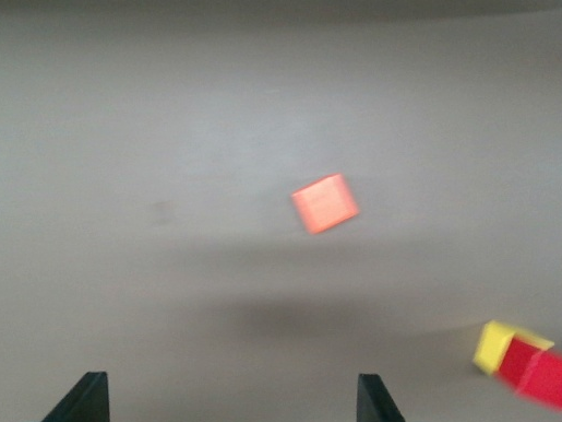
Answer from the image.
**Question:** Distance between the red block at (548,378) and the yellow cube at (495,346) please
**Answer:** 0.068 meters.

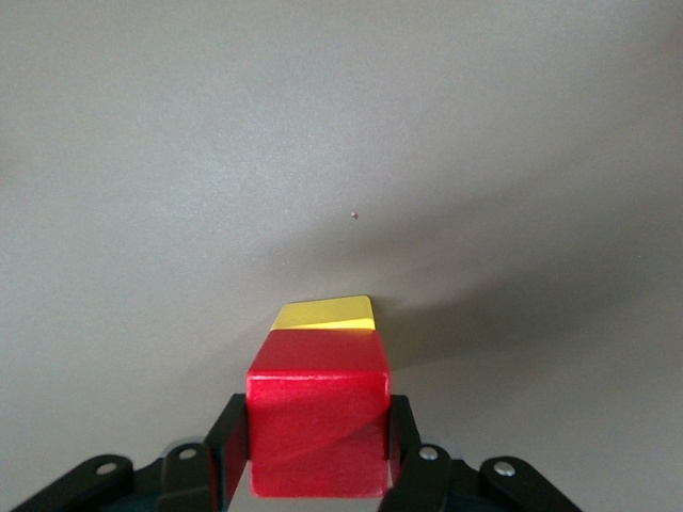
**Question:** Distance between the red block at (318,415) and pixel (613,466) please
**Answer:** 0.219 meters.

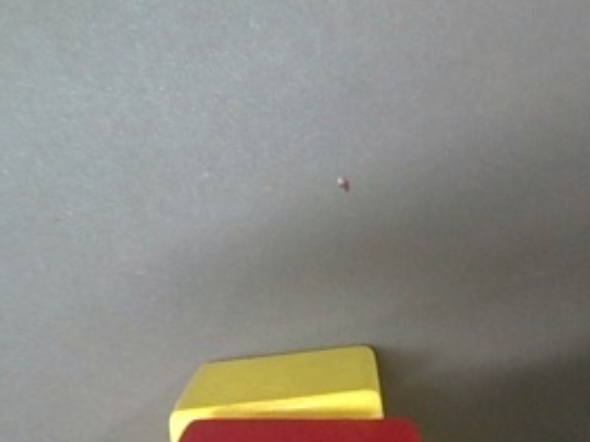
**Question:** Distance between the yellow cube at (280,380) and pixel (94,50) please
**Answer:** 0.102 meters.

